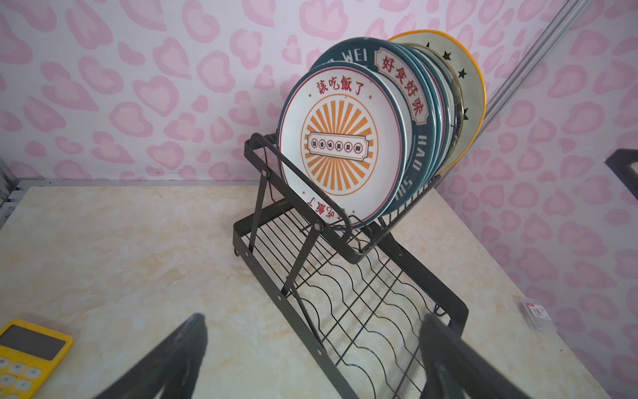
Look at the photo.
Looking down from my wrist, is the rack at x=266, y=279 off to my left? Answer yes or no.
Yes
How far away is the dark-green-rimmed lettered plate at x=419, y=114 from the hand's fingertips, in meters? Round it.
0.22 m
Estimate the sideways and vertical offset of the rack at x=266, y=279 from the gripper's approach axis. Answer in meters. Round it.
Left: 0.07 m and down: 0.20 m
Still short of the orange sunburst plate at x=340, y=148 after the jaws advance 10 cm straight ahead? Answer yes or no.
Yes
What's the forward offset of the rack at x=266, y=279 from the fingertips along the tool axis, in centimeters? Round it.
22 cm
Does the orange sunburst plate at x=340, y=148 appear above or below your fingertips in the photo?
Above
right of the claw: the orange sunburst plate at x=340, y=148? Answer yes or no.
Yes
